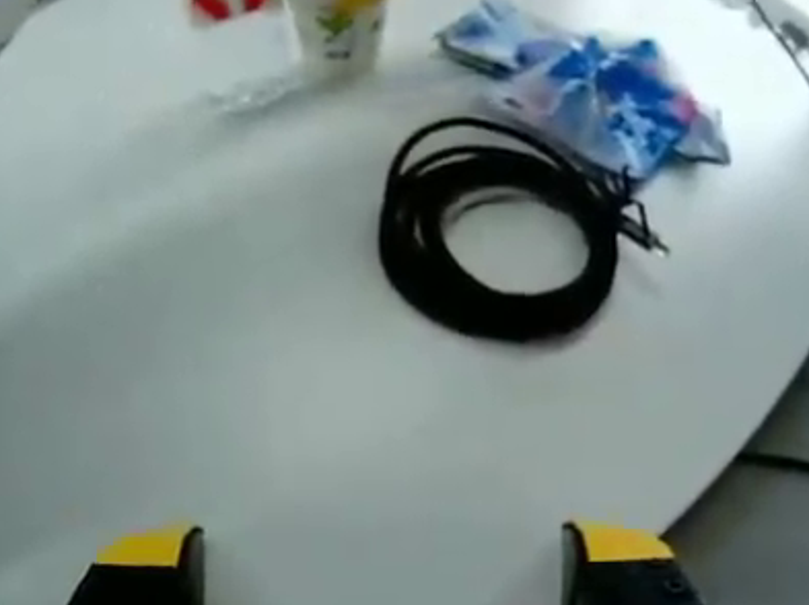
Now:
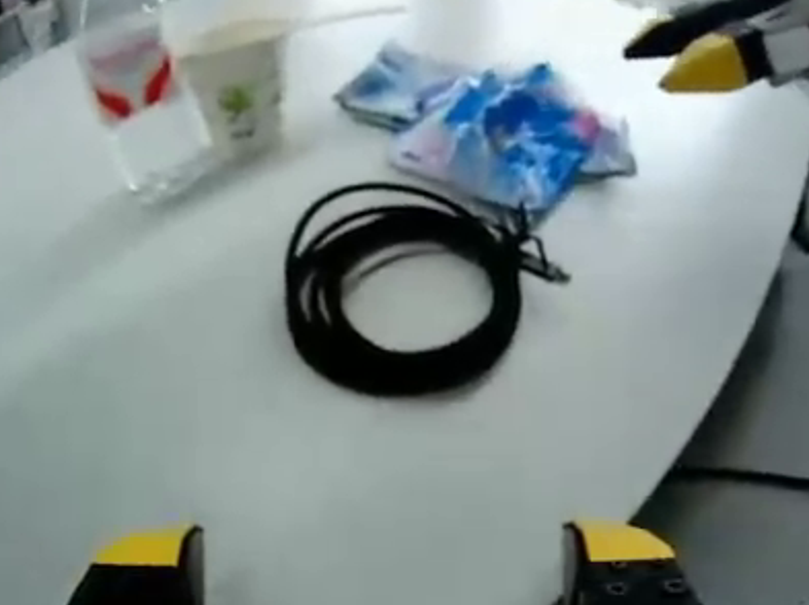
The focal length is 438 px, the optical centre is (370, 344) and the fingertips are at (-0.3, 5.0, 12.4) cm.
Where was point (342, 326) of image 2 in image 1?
[441, 255]
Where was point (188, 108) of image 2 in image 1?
[285, 22]
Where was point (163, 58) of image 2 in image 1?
out of view
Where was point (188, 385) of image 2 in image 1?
[259, 301]
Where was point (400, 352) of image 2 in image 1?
[498, 292]
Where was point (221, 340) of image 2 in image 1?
[301, 257]
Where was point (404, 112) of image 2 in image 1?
[506, 60]
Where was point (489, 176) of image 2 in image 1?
[591, 136]
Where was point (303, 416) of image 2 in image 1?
[377, 351]
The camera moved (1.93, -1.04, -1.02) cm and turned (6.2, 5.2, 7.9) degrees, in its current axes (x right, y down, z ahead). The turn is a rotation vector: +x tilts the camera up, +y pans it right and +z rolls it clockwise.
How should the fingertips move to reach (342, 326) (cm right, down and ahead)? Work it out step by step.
In image 1: (441, 255)
Lens distortion: small
With the camera's turn undone = (441, 255) rotated by (-6.2, -5.2, -7.9) degrees = (391, 298)
Parallax in x = 391 - 342 = 49 px
Pixels from centre = 391 - 370 = 21 px
Depth = (focal length · move right - pixels from centre · move ahead) / parallax = (438 · 1.93 - 21 · (-1.02)) / 49 = (845.34 - (-21.42)) / 49 = 866.76 / 49 = 17.7 cm
Right of the camera = (x - centre x) · depth / focal length = (342 - 370) · 17.7 / 438 = -1.1 cm
Down from the camera = (y - centre y) · depth / focal length = (326 - 344) · 17.7 / 438 = -0.7 cm
Offset = (right, down, depth) - fingertips = (-1.1, -0.7, 17.7) - (-0.3, 5.0, 12.4) = (-0.8, -5.7, 5.3) cm
Between the fingers? no
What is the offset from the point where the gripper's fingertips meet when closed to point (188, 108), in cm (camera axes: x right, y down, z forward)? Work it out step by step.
In image 1: (285, 22)
Lens distortion: too large to triangulate
Depth by eye ≈ 21.8 cm
Right of the camera ≈ -10.9 cm
Down from the camera ≈ -14.2 cm
Offset = (right, down, depth) - fingertips = (-10.9, -14.2, 21.8) - (-0.3, 5.0, 12.4) = (-10.6, -19.2, 9.4) cm
Between the fingers? no
